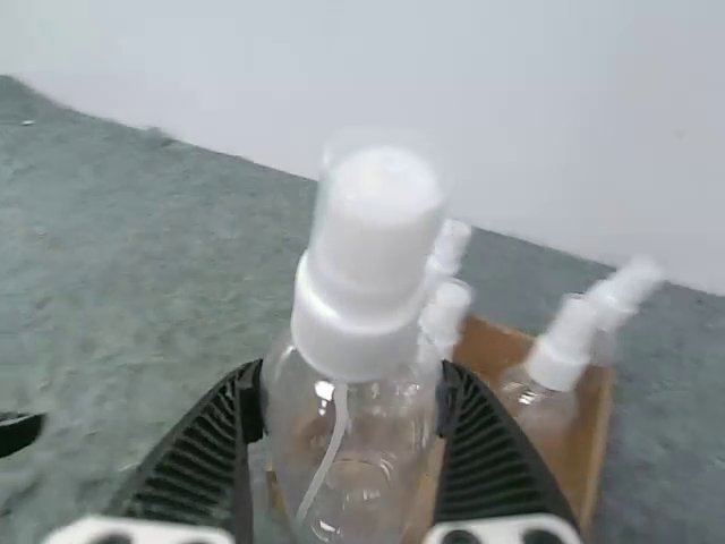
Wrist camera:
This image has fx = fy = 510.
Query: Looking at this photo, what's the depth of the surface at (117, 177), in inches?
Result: 22.4 inches
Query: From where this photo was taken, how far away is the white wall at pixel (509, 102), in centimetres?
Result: 50.2 centimetres
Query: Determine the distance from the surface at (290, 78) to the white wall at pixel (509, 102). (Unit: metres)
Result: 0.238 metres
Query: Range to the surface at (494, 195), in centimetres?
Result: 57.7 centimetres
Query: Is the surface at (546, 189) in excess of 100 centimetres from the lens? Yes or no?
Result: No
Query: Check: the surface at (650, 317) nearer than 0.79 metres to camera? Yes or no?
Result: Yes
